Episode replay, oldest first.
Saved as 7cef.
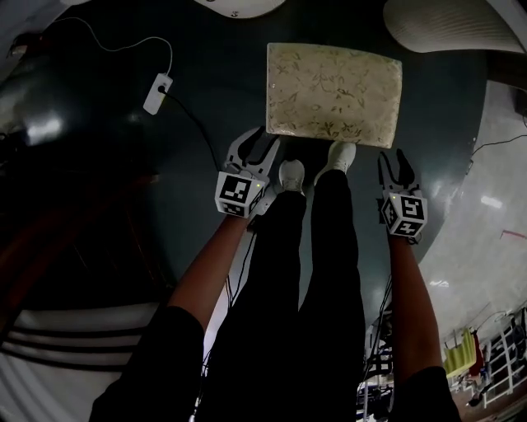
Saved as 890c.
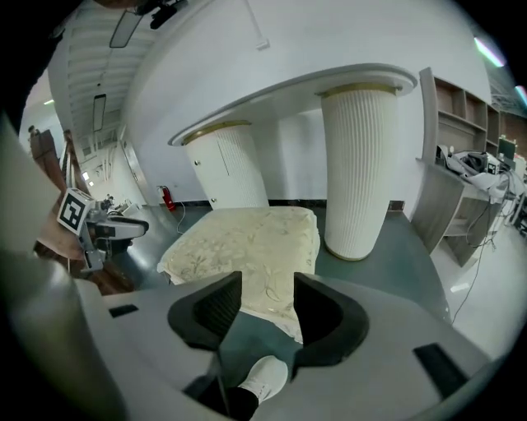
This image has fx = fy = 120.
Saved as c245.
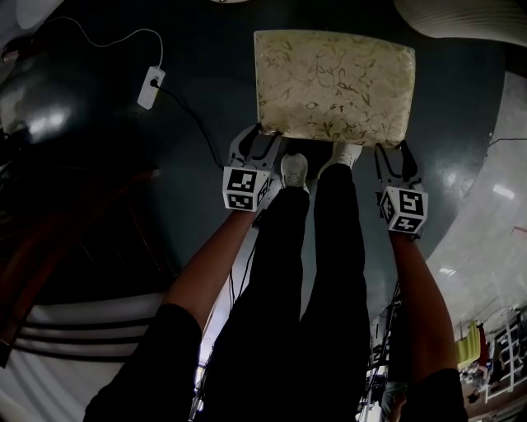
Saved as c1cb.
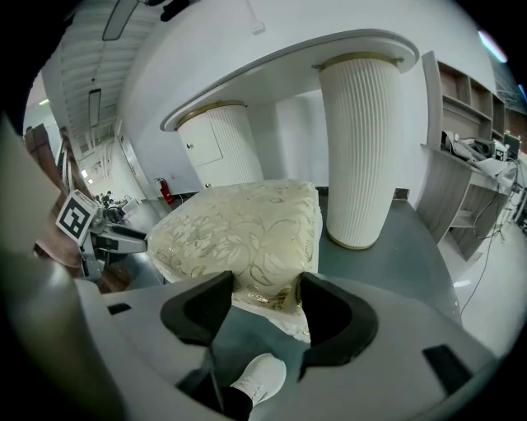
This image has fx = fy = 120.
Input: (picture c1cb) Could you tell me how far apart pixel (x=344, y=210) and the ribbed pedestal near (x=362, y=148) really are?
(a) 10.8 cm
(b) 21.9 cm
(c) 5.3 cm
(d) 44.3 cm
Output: (b)
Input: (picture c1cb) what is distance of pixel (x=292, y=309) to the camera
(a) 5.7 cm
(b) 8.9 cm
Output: (b)
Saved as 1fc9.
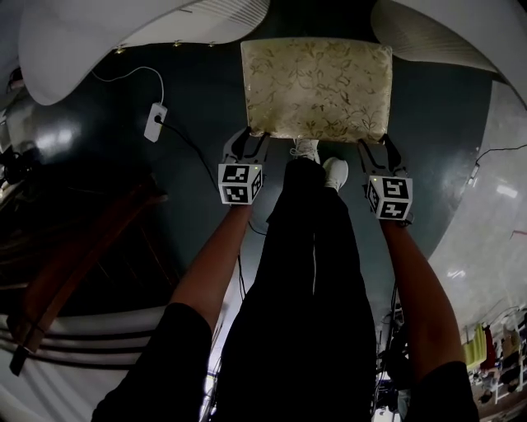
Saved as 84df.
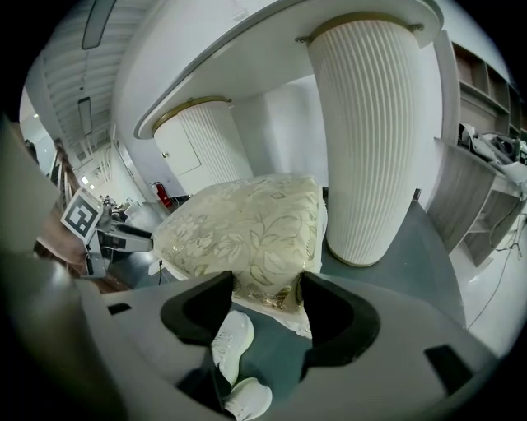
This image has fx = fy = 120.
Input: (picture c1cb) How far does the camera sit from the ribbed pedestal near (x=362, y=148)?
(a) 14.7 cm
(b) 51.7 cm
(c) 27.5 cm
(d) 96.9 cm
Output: (c)
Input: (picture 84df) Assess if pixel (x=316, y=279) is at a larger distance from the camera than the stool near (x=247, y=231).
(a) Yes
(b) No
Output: (b)
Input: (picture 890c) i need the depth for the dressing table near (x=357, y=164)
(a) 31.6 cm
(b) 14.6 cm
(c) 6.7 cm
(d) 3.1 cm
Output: (a)
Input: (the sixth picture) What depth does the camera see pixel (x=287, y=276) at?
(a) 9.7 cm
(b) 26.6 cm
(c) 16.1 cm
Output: (a)
